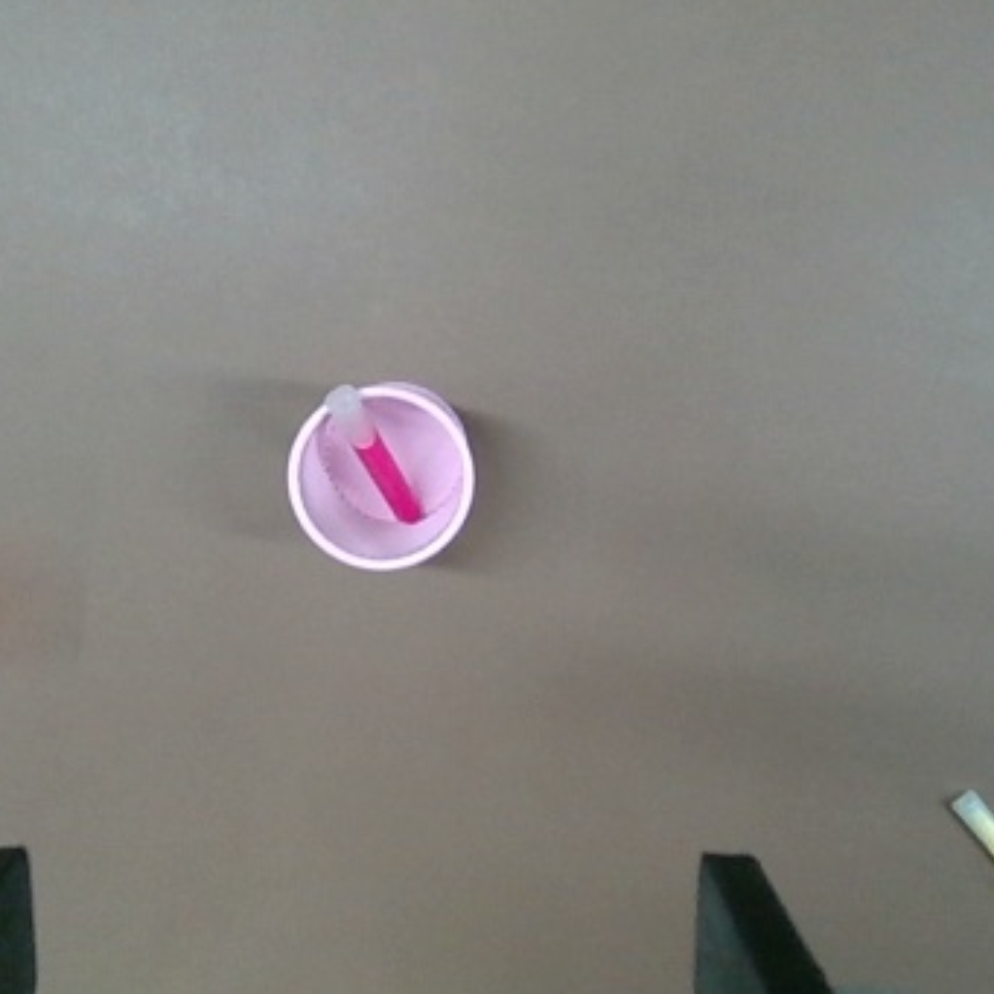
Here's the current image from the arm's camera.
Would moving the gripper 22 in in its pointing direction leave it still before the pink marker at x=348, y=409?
no

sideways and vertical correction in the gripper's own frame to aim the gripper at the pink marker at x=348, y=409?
32 mm left, 70 mm up

